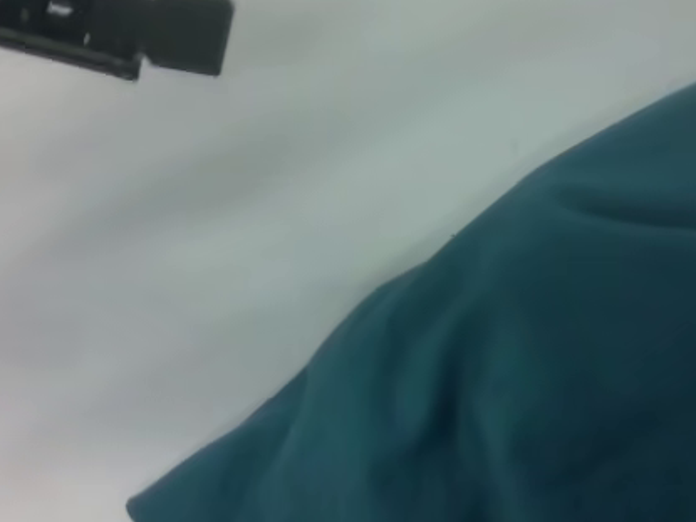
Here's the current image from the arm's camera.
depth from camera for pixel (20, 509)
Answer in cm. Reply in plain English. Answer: Pixel (20, 509) appears at a camera distance of 30.5 cm.
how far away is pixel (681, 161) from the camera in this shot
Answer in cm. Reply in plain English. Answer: Looking through the camera, pixel (681, 161) is about 30.4 cm away.
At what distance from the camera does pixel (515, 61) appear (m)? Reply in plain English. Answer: The camera sees pixel (515, 61) at a depth of 0.355 m.
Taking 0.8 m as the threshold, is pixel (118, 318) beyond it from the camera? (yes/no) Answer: no
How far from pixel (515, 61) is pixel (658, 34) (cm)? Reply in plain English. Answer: Between pixel (658, 34) and pixel (515, 61), the distance is 4.9 cm.
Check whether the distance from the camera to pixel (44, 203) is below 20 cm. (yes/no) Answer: no
